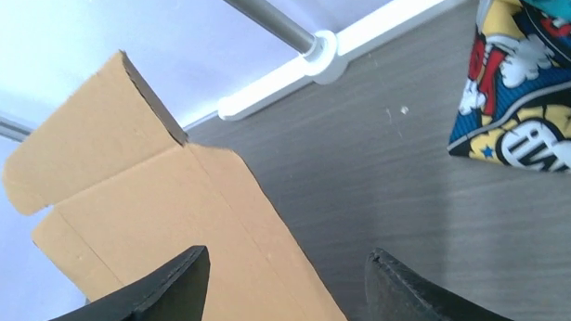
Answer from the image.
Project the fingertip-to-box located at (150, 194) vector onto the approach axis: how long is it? 10.7 centimetres
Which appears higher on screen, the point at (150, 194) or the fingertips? the point at (150, 194)
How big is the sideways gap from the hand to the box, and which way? 9.7 centimetres left
